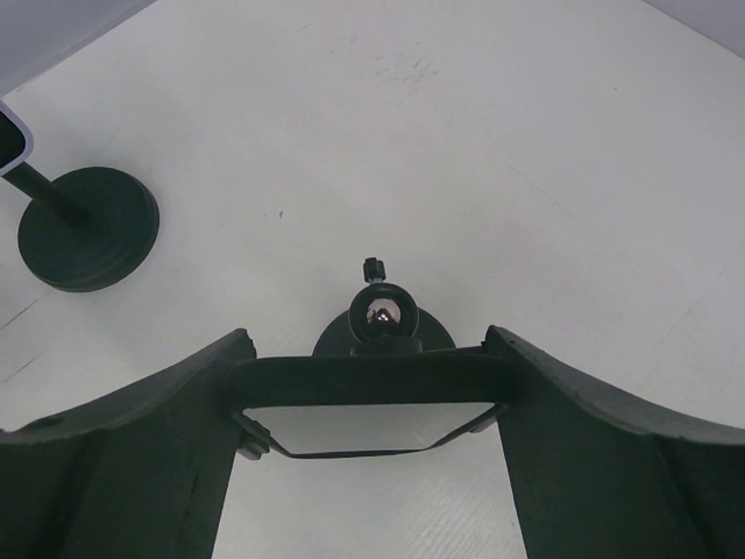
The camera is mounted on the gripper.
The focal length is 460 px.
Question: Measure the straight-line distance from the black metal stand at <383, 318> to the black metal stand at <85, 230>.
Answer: 12.3 in.

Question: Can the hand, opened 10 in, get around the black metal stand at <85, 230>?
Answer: Yes.

